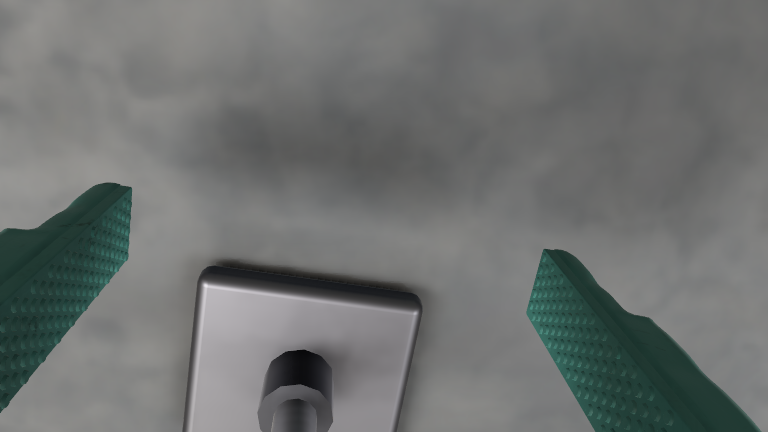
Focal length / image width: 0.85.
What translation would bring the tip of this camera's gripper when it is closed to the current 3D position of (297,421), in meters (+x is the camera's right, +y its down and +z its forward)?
(-0.016, 0.059, 0.018)

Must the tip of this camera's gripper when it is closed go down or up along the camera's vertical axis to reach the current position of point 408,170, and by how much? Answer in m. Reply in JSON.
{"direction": "up", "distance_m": 0.030}

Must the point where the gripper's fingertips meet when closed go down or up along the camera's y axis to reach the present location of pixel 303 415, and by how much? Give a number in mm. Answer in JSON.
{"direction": "down", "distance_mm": 59}

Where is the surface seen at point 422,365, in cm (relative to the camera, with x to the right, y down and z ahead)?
(1.7, 6.5, 28.4)

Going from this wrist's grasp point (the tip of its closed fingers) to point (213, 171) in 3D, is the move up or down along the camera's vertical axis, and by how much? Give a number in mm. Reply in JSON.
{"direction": "up", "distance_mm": 29}

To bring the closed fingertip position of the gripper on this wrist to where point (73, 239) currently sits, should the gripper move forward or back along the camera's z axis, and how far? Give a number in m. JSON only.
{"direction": "back", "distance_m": 0.054}

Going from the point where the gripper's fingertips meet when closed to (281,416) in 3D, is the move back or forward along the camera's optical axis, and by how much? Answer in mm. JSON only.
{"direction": "forward", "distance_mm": 23}

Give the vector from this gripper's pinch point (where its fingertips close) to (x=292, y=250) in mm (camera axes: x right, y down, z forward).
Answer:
(-23, 2, 56)

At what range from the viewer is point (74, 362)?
0.894 ft

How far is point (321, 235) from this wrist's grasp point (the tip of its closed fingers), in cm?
5.6

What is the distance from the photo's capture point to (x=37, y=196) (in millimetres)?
249

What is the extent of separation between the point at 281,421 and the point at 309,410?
1.2 centimetres

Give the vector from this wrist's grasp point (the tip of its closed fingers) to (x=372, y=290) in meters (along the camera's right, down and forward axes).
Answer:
(0.010, 0.018, 0.055)

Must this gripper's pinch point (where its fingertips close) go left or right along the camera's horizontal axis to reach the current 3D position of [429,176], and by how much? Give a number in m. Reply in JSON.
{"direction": "right", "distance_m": 0.032}

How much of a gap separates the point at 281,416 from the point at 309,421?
1.0cm

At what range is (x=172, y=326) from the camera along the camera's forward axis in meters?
0.270

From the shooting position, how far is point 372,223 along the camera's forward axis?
262 mm

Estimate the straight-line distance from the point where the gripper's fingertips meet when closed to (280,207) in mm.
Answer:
58

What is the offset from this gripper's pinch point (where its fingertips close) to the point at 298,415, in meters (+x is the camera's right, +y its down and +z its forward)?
(-0.016, 0.058, 0.022)
